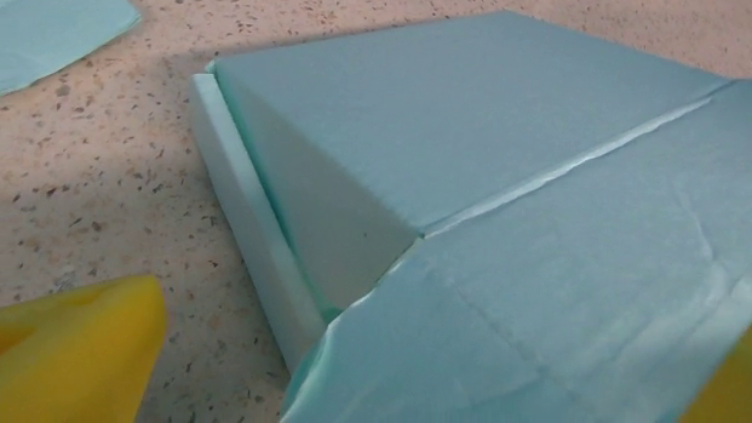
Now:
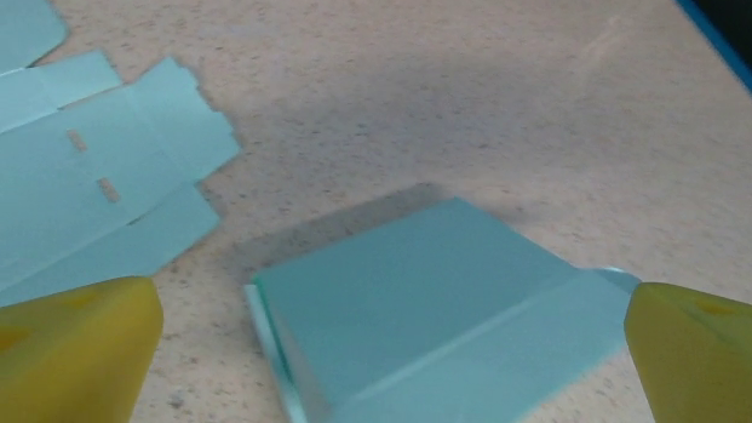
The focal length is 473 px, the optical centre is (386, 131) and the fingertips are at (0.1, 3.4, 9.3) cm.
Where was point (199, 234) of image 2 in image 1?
[107, 37]
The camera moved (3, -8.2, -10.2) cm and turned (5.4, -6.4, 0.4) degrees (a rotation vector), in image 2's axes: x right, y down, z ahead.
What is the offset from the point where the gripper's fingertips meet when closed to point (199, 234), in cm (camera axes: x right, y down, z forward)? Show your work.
Match in image 1: (107, 37)
Lens distortion: small
Corrected for the turn = (107, 37) rotated by (-5.4, 6.4, -0.4) degrees = (177, 88)
Disparity in y = 88 - 234 = -146 px
Pixels from centre = 88 - 131 = -43 px
Depth = (focal length * move down - pixels from centre * move ahead) / disparity = (473 * (-8.2) - (-43) * (-10.2)) / (-146) = (-3878.6 - 438.6) / (-146) = -4317.2 / (-146) = 29.6 cm
Right of the camera = (x - centre x) * depth / focal length = (199 - 386) * 29.6 / 473 = -11.7 cm
Down from the camera = (y - centre y) * depth / focal length = (234 - 131) * 29.6 / 473 = 6.4 cm
Offset = (right, down, depth) - fingertips = (-11.7, 6.4, 29.6) - (0.1, 3.4, 9.3) = (-11.8, 3.0, 20.3) cm
Would the fingertips close on that exact spot? no
